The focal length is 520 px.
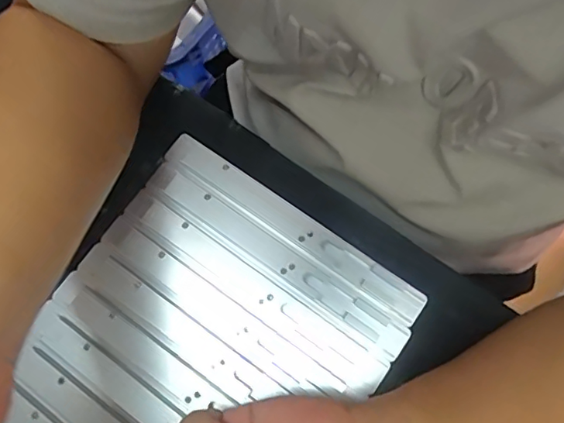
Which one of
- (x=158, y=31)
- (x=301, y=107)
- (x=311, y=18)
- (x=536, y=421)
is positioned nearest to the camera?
(x=536, y=421)

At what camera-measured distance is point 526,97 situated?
263 millimetres

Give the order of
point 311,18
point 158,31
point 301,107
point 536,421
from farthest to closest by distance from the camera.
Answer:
point 301,107, point 158,31, point 311,18, point 536,421

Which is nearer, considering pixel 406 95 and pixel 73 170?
pixel 73 170

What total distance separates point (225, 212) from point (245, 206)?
16mm

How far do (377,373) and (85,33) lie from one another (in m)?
0.286

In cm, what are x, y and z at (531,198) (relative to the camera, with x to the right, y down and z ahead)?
(16.7, -0.9, 34.5)

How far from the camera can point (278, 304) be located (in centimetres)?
35.0

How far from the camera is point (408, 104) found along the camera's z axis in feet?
1.115

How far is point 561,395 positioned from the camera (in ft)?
0.881

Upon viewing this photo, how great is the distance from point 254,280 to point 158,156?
0.125 metres

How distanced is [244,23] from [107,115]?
110 millimetres

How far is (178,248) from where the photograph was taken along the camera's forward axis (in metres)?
0.363

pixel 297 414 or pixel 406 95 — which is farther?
pixel 406 95

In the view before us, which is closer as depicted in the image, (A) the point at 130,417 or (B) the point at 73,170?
(B) the point at 73,170

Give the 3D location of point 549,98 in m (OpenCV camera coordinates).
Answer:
(0.130, -0.055, 0.251)

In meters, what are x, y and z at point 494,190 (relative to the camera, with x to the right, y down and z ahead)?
(0.142, -0.014, 0.344)

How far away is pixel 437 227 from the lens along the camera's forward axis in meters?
0.376

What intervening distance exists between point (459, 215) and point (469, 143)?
0.070 m

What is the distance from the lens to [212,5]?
0.334 m

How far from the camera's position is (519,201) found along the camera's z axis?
0.346 meters

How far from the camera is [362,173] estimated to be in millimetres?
380

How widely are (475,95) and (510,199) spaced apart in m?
0.084
